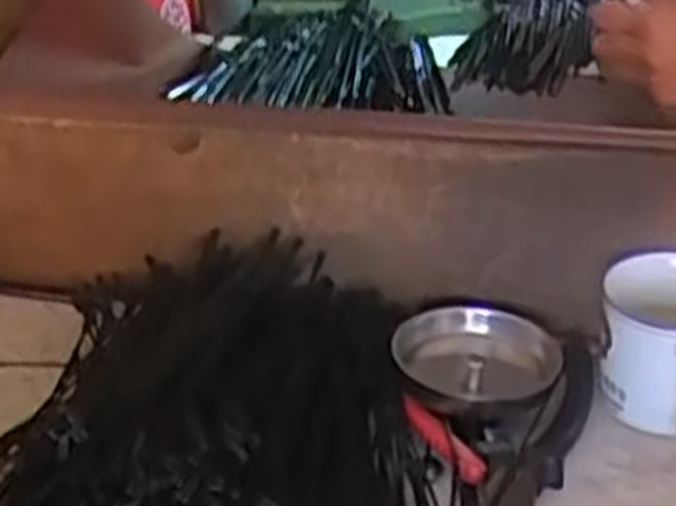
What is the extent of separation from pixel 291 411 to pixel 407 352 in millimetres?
79

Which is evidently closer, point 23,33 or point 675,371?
point 675,371

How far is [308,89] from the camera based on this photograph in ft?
2.802

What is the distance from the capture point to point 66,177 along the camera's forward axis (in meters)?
0.609

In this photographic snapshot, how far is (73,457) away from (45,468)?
0.011 m

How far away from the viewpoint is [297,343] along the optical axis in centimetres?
51.8

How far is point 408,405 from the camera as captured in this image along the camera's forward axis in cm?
51.7

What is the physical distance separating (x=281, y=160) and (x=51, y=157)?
0.127 meters

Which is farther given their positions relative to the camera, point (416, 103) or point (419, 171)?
point (416, 103)

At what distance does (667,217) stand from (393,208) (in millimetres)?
134

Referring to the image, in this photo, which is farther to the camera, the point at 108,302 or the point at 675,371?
the point at 108,302

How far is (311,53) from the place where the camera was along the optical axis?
0.878 meters

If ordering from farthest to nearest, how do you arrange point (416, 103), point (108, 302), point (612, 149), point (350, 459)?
point (416, 103), point (108, 302), point (612, 149), point (350, 459)

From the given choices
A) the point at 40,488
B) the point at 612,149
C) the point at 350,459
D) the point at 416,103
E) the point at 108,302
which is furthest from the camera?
the point at 416,103

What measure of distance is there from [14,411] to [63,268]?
4.49 inches

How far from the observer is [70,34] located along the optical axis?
0.919 meters

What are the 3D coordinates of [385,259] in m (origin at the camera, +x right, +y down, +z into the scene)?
(0.025, 0.003, 0.587)

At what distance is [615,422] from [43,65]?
1.910ft

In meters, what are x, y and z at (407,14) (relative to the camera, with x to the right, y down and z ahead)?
(0.061, -0.208, 0.994)

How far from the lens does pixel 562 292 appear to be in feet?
1.852

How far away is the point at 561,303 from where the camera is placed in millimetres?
568

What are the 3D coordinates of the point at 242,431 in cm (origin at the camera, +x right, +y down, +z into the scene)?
(-3.8, 7.1, 44.7)

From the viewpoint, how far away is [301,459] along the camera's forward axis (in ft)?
1.517
